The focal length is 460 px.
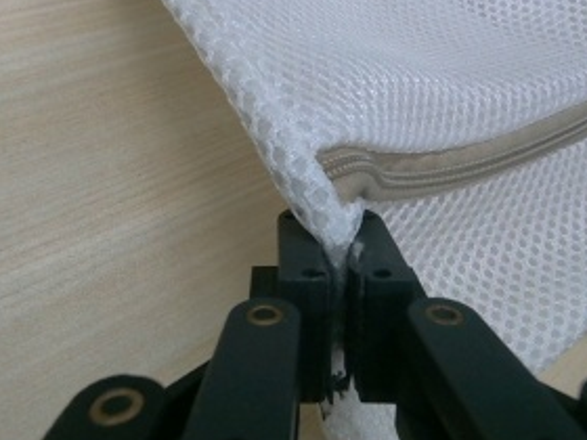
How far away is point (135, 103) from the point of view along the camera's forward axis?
0.146 meters

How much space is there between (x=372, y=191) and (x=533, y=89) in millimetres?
96

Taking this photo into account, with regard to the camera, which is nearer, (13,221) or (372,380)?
(372,380)

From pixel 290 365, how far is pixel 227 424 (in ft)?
0.041

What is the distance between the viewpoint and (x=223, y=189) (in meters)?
0.146

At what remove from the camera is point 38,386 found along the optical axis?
10.7 cm

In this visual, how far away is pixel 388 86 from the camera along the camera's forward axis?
148mm

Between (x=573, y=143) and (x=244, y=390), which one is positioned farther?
(x=573, y=143)

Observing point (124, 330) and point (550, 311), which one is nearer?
point (124, 330)

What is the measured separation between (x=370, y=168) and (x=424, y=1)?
0.355 ft

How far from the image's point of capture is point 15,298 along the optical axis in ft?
0.368

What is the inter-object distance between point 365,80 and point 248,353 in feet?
0.356

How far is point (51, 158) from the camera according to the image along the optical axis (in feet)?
0.422

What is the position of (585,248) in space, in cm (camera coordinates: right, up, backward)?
(11.1, -1.1, -17.3)

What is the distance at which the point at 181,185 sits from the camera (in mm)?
141

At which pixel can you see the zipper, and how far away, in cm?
[537,139], 18.3 cm

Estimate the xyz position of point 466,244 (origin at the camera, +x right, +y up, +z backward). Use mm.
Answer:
(59, -8, -155)

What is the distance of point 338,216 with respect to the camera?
0.094m
